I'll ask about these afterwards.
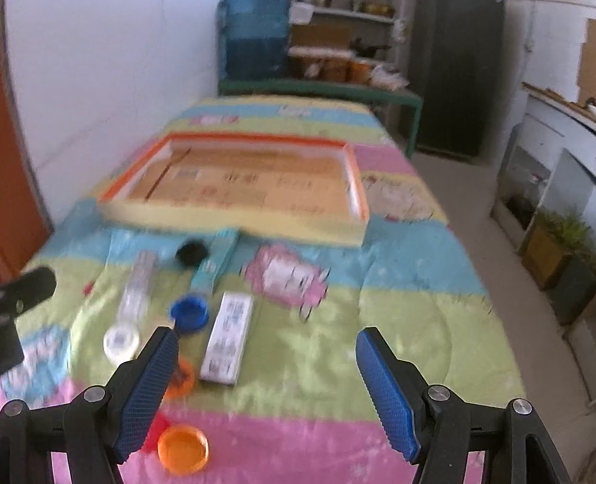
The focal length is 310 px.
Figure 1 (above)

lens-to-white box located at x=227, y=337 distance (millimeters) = 207
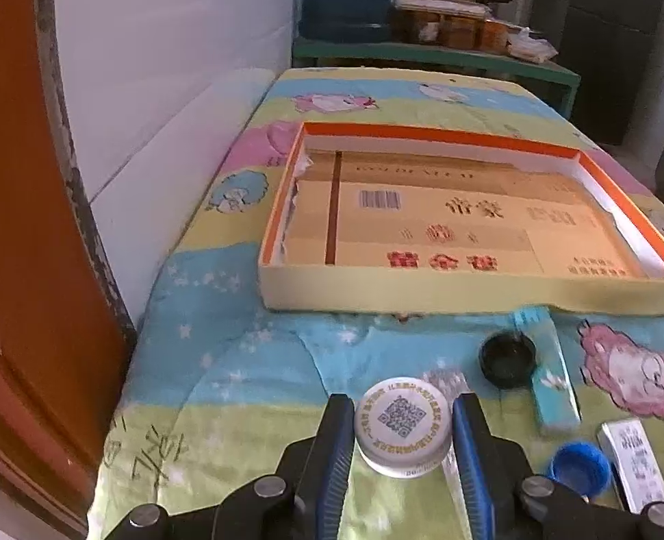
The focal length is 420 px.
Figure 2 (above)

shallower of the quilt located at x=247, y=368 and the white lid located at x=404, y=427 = white lid
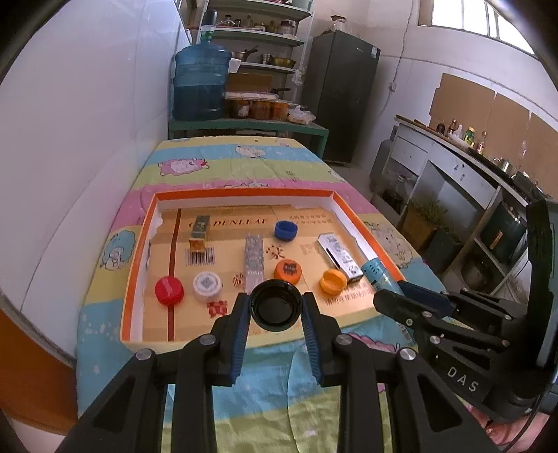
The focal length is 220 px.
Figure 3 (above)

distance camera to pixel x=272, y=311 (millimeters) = 121
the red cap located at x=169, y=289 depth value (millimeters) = 186
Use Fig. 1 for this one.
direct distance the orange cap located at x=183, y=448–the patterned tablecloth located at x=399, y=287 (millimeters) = 224
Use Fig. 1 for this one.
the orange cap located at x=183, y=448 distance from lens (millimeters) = 143
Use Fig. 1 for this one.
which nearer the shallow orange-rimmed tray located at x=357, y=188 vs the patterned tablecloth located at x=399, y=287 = patterned tablecloth
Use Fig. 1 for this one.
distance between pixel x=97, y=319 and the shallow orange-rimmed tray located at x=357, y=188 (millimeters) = 310
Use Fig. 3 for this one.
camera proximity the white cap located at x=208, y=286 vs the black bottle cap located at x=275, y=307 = black bottle cap
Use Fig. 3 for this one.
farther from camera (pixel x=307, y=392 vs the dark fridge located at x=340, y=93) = dark fridge located at x=340, y=93
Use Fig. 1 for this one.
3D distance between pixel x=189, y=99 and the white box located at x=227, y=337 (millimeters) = 766
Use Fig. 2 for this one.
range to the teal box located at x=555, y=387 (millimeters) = 183
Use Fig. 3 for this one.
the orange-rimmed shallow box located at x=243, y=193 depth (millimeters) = 320
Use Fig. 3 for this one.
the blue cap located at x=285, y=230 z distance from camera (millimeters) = 284
